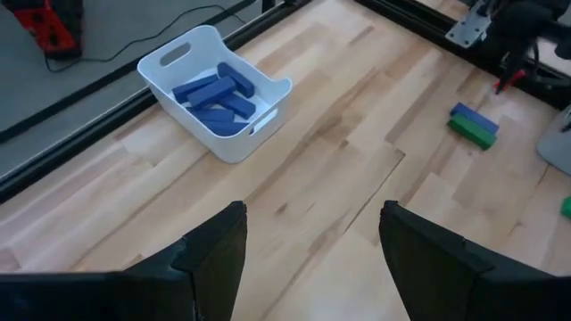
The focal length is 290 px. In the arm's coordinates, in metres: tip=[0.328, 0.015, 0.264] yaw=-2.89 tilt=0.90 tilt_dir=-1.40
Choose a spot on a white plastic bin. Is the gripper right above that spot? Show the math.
White plastic bin: at (183, 61)
Going straight down, the gripper lands at: (274, 297)
Error right in the picture ≈ -0.157 m
Error up in the picture ≈ 0.337 m
Picture right, in the arm's axes = (cos(yaw), sin(yaw)) = (cos(-2.89), sin(-2.89)) = (-0.969, -0.249)
Picture up, in the arm's axes = (-sin(yaw), cos(yaw)) = (0.249, -0.969)
Move = error right × picture right + error up × picture up = -0.157 × (-0.969, -0.249) + 0.337 × (0.249, -0.969) = (0.236, -0.287) m
New position = tip + move = (0.328, 0.015) + (0.236, -0.287) = (0.564, -0.272) m
Length of the move = √(0.236² + (-0.287)²) = 0.372 m
Lined up (within 0.02 m)? 0.372 ≥ 0.02, so no
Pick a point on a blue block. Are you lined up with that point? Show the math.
Blue block: at (244, 85)
Going straight down, the gripper lands at: (274, 297)
Error right in the picture ≈ -0.057 m
Error up in the picture ≈ 0.308 m
Picture right, in the arm's axes = (cos(yaw), sin(yaw)) = (cos(-2.89), sin(-2.89)) = (-0.969, -0.249)
Picture up, in the arm's axes = (-sin(yaw), cos(yaw)) = (0.249, -0.969)
Move = error right × picture right + error up × picture up = -0.057 × (-0.969, -0.249) + 0.308 × (0.249, -0.969) = (0.132, -0.284) m
New position = tip + move = (0.328, 0.015) + (0.132, -0.284) = (0.460, -0.269) m
Length of the move = √(0.132² + (-0.284)²) = 0.313 m
Lined up (within 0.02 m)? 0.313 ≥ 0.02, so no
